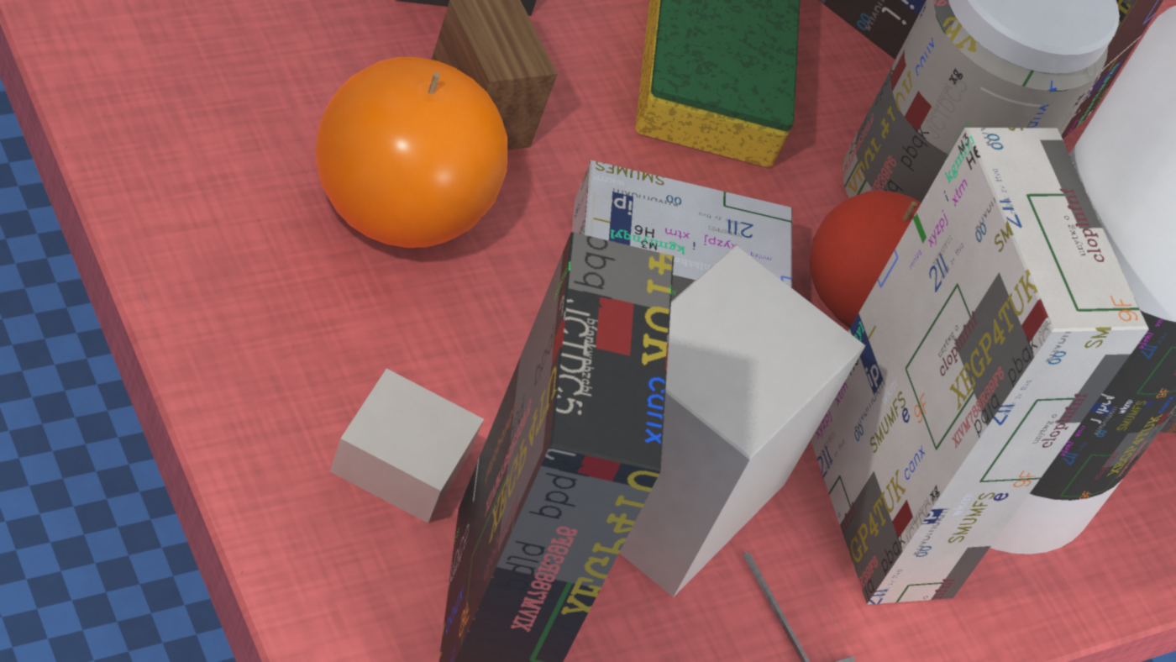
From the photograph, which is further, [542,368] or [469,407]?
[469,407]

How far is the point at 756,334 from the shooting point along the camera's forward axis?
889 millimetres

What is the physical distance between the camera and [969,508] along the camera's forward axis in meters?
0.901

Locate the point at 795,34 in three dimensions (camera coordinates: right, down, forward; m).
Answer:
(0.095, -0.136, 1.096)

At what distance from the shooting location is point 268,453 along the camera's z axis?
0.915 m

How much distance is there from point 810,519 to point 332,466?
0.195 m

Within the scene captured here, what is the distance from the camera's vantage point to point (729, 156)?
3.533 ft

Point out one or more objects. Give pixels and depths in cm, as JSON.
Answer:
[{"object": "block", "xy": [406, 445], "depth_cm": 90.6}]

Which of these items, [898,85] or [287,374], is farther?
[898,85]

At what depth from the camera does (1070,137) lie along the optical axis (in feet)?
3.777

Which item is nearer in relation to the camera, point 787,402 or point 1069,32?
point 787,402

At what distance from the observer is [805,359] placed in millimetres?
888

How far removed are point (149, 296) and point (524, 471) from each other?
235mm

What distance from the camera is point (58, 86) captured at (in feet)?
3.278

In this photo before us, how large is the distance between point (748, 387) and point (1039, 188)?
126 mm

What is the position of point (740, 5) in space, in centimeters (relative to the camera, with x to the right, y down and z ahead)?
(7.0, -14.9, 109.8)

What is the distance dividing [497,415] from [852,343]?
0.450 ft

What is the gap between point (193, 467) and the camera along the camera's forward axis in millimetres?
902
